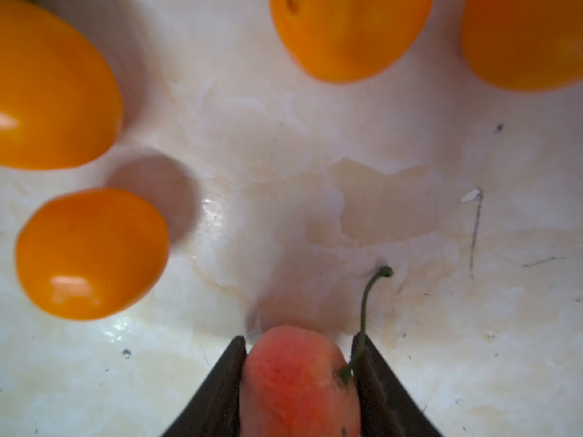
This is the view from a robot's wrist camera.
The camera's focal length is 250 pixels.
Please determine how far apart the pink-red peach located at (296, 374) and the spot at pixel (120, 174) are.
7.9 centimetres

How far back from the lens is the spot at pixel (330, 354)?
8.2 centimetres

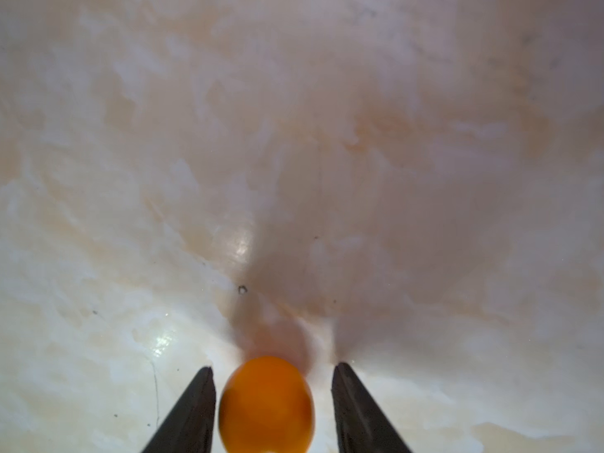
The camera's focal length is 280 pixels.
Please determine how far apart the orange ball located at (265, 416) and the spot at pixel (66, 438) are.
14.4 centimetres

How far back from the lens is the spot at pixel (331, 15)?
6.7 centimetres

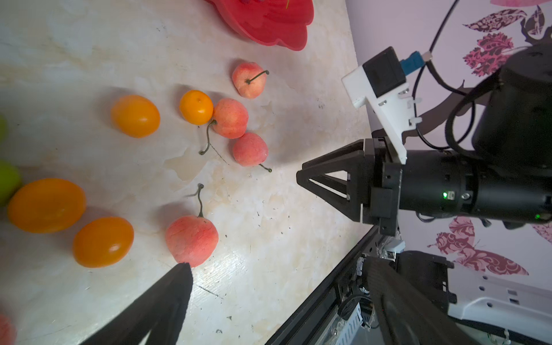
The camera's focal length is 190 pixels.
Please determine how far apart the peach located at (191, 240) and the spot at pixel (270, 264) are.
13.6 centimetres

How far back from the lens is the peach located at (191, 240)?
15.7 centimetres

